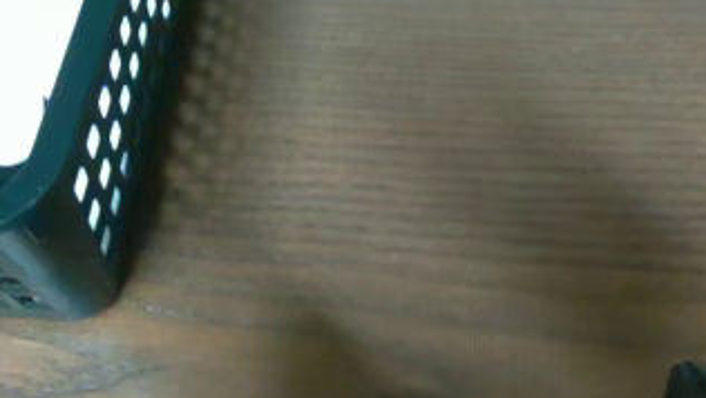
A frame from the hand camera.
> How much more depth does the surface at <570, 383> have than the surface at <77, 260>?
Around 2.8 cm deeper.
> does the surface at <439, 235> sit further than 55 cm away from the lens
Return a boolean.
False
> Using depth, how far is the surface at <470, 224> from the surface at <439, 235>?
1.1 cm or so.
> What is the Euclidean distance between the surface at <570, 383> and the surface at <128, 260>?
Around 13.1 cm, point to point.
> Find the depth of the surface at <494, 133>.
24.2 cm or so.
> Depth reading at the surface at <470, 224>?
Roughly 22.5 cm.
